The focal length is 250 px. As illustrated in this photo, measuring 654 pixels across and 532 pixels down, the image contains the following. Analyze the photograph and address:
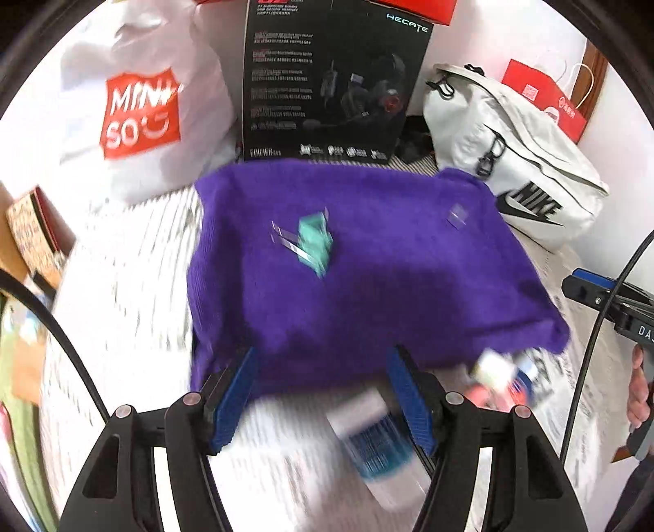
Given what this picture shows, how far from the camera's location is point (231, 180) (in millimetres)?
219

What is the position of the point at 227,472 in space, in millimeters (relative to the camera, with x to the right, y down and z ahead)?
(-61, 120, 119)

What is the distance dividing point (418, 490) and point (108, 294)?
0.934ft

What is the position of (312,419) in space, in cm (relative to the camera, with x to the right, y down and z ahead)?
(-0.7, 8.9, 14.8)

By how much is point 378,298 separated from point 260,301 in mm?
94

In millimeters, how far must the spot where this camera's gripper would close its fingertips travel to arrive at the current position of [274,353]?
50

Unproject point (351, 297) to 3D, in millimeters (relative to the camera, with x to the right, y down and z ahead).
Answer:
(23, 10, 198)

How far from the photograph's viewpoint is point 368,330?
18.5cm

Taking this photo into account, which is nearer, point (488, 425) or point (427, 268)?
point (488, 425)

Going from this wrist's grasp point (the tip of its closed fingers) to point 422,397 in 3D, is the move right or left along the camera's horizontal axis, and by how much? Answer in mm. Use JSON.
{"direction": "right", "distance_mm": 34}

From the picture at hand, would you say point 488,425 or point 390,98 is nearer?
point 488,425

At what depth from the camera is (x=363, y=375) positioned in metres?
0.17

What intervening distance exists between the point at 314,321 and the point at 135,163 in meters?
0.23

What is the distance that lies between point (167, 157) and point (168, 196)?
64 mm

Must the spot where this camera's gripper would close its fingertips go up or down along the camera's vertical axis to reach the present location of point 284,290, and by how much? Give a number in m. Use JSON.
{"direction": "up", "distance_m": 0.030}

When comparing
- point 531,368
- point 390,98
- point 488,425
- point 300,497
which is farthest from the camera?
point 390,98

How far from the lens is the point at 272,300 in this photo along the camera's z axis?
188mm

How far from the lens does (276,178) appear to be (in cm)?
23.7

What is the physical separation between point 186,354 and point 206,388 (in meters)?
0.10

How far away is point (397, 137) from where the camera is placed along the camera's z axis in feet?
0.98

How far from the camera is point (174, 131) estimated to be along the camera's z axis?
17.0cm

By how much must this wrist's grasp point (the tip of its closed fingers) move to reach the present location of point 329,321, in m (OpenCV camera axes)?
(0.005, -0.007, 0.054)

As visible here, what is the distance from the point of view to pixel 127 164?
0.17m

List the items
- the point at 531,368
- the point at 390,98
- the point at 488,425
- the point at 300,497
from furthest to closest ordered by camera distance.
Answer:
1. the point at 390,98
2. the point at 531,368
3. the point at 300,497
4. the point at 488,425

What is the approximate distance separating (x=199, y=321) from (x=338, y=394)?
0.335 ft

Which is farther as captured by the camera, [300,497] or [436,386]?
[300,497]

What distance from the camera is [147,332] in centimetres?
16.1
